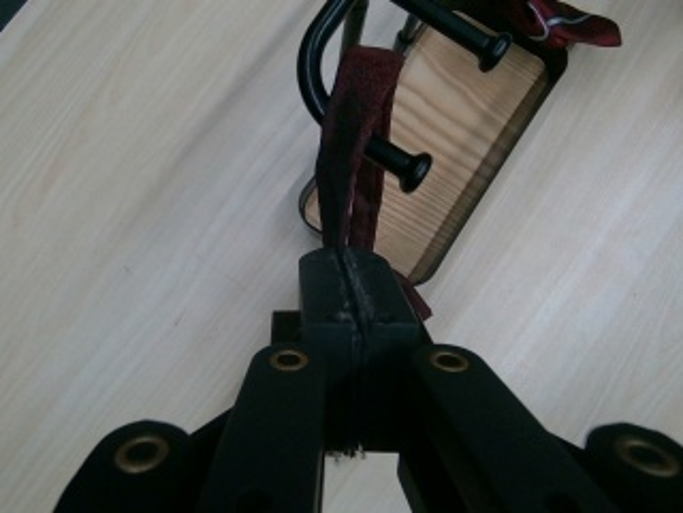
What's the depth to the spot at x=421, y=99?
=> 0.335 m
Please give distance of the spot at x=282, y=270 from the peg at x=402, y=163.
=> 0.206 m
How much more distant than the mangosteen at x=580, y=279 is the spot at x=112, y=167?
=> There isn't a mangosteen in this view.
